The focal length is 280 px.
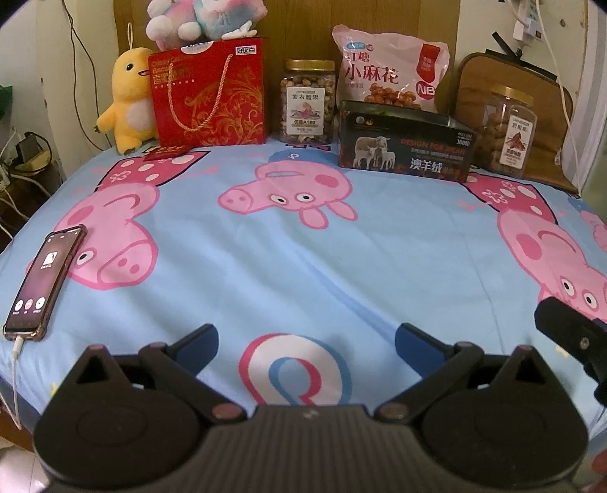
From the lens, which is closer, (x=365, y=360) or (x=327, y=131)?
(x=365, y=360)

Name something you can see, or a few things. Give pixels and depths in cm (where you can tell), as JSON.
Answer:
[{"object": "red gift bag", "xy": [206, 93], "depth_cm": 38.5}, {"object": "brown cushion", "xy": [474, 87], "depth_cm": 43.9}, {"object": "yellow plush duck", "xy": [126, 101], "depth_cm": 38.1}, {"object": "nut jar", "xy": [307, 102], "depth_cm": 40.9}, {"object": "small red packet", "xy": [169, 151], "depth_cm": 41.9}, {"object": "pastel plush toy", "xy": [200, 19]}]

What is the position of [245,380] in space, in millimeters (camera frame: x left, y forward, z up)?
(41, 163, -76)

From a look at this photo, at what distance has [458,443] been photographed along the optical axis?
4.1cm

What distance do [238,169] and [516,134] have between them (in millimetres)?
473

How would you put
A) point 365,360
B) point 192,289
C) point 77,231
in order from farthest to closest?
1. point 77,231
2. point 192,289
3. point 365,360

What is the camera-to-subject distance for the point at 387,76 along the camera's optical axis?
1.346 feet

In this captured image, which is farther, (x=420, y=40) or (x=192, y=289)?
(x=420, y=40)

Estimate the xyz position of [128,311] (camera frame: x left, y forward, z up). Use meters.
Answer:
(0.144, 0.187, -0.041)

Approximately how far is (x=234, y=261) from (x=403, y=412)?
0.199 meters

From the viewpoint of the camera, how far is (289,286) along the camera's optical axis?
0.219 metres

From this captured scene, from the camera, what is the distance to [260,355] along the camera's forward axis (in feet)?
0.584

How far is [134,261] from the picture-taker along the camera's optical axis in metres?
0.227

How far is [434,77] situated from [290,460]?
1.942ft

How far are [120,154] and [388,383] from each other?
59.0cm

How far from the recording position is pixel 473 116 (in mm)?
477

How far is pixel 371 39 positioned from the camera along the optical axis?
38.9 cm

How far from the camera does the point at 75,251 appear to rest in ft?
0.761
